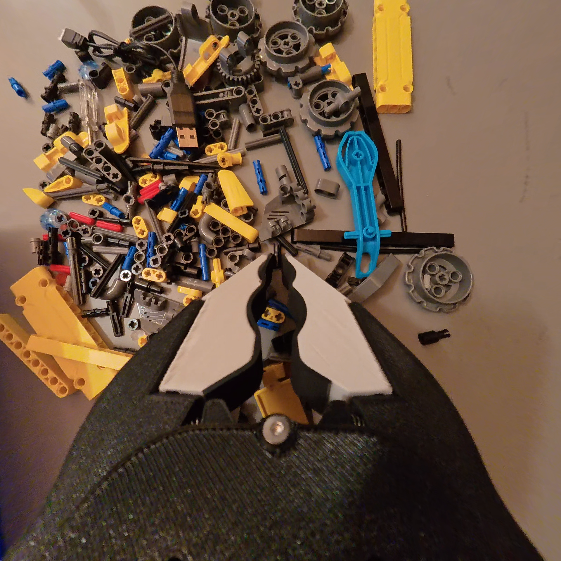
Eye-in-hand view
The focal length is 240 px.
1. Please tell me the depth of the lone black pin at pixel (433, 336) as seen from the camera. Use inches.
5.5 in.
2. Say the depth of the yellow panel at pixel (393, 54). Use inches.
6.5 in.
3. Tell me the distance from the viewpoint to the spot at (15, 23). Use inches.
7.1 in.
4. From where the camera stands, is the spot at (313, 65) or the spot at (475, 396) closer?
The spot at (475, 396).
